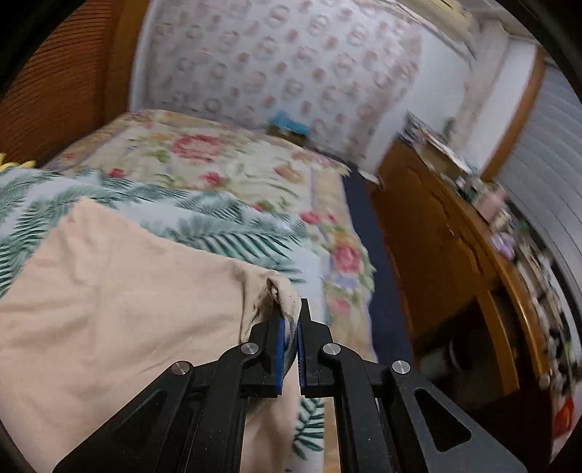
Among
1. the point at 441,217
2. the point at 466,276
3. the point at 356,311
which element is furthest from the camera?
the point at 441,217

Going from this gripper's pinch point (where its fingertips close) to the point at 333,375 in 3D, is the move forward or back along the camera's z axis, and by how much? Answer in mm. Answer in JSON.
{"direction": "back", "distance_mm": 55}

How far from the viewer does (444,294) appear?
38.31 inches

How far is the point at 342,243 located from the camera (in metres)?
0.805

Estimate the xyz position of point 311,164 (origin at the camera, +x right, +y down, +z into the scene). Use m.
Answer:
(0.121, -0.449, 1.170)

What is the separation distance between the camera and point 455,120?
48.51 inches

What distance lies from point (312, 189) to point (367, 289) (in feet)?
1.731

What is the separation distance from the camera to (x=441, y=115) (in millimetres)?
1458

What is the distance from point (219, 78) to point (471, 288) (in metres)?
2.166

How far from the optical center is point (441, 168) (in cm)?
117.4

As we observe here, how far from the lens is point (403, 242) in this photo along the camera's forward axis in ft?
4.629

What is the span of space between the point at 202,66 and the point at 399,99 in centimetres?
163.3

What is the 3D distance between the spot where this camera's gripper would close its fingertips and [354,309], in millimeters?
507

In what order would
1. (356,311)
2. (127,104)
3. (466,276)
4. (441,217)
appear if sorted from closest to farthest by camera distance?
(356,311) → (466,276) → (441,217) → (127,104)

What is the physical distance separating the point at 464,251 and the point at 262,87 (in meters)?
1.774

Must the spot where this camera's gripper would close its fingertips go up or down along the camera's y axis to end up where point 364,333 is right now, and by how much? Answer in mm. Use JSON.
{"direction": "down", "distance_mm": 188}

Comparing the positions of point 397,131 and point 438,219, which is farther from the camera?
point 397,131

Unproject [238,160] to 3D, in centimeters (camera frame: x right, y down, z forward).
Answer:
(-23.4, -39.8, 96.8)

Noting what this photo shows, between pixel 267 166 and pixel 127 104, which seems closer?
pixel 267 166

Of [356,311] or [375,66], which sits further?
[375,66]

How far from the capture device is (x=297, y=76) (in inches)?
54.82

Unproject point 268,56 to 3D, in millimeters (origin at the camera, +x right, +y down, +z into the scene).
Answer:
(-160, -1446, 1262)

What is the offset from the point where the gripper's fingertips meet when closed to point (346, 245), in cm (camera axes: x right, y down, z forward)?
(20.5, -4.3, 67.2)

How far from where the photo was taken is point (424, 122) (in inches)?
60.60

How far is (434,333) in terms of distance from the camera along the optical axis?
3.330 feet

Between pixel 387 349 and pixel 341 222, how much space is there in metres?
0.530

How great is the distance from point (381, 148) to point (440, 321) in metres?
1.525
